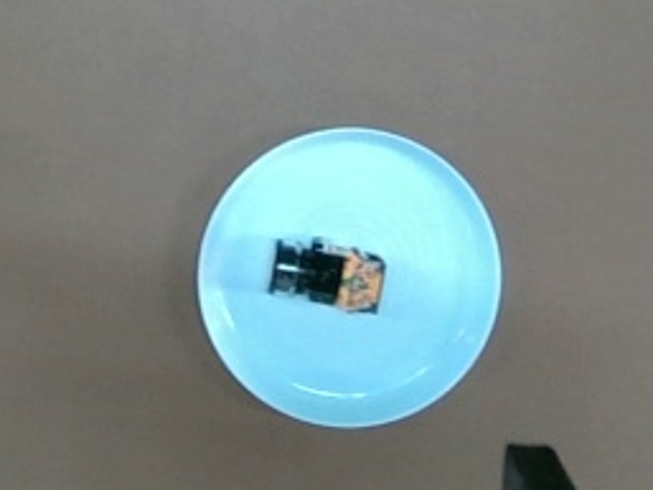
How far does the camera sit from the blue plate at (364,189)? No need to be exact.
The depth is 0.61 meters.
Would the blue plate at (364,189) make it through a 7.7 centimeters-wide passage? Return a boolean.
False
